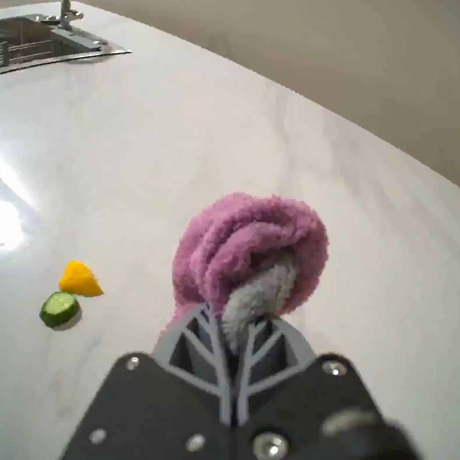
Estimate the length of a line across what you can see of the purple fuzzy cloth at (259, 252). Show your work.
Actual size ≈ 6.2 cm
Endpoints: (174, 260), (326, 247)
Size in pixels = √((326 − 174)² + (260 − 247)²) = 153 px
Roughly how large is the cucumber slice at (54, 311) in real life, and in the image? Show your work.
Actual size ≈ 2.9 cm
Endpoints: (42, 320), (74, 297)
Size in pixels = √((74 − 42)² + (320 − 297)²) = 39 px
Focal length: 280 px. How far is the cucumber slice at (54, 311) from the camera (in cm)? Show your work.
Distance from the camera = focal length × actual size ÷ size in pixels = 280 × 2.9 ÷ 39 = 20.8 cm
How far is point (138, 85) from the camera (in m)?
0.521
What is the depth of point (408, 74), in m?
0.688
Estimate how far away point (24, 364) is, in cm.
17.2
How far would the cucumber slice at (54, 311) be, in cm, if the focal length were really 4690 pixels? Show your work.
Distance from the camera = focal length × actual size ÷ size in pixels = 4690 × 2.9 ÷ 39 = 348.7 cm
